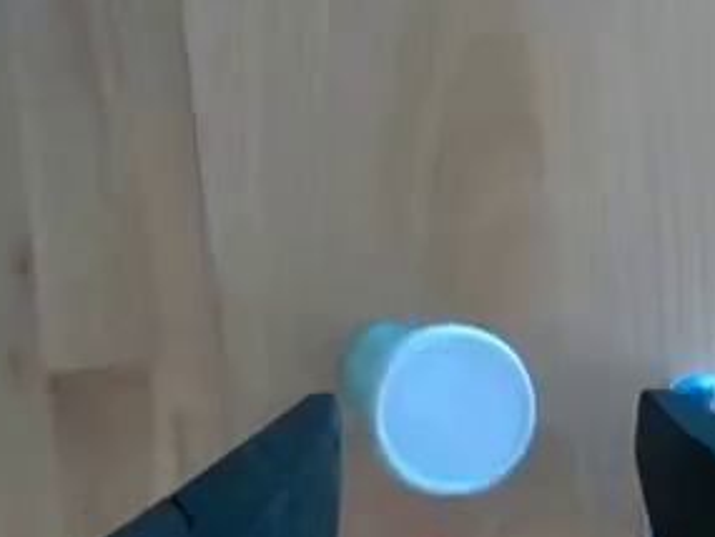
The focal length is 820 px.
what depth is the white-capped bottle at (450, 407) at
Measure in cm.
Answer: 12.4 cm
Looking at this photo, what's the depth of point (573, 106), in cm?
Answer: 18.8 cm
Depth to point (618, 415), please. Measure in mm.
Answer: 192 mm
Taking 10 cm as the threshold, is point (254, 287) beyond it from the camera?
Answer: yes
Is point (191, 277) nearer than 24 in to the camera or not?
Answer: yes
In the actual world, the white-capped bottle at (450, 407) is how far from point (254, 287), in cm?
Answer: 6.9 cm
